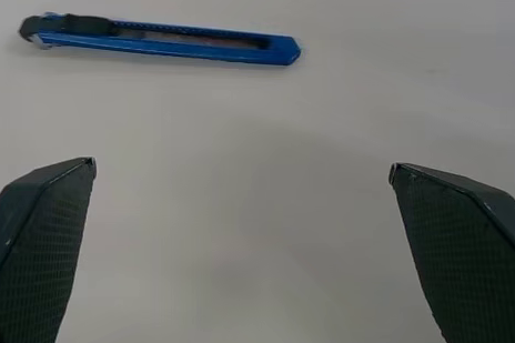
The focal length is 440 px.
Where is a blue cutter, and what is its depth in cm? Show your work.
Location: (161, 41)
Endpoints: (19, 28), (300, 49)
Size in the image = √((300 - 19)² + (49 - 28)²) = 282 px
Actual size ≈ 12.1 cm
Distance = focal length × actual size / size in the image = 440 × 12.1 / 282 = 18.9 cm
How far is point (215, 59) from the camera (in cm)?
18.0
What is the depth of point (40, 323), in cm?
7.1
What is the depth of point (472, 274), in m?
0.072
